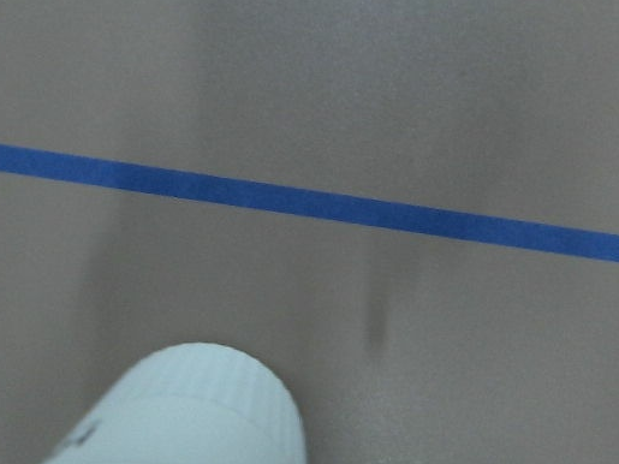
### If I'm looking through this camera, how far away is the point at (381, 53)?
~0.203 meters

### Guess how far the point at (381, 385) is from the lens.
~0.217 meters

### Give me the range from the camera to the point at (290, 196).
~0.208 meters

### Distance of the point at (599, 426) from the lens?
~0.219 meters

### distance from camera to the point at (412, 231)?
~0.210 meters

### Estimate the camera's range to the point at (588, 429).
~0.219 meters

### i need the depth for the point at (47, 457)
~0.217 meters

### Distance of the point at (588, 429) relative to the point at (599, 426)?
~0.004 meters

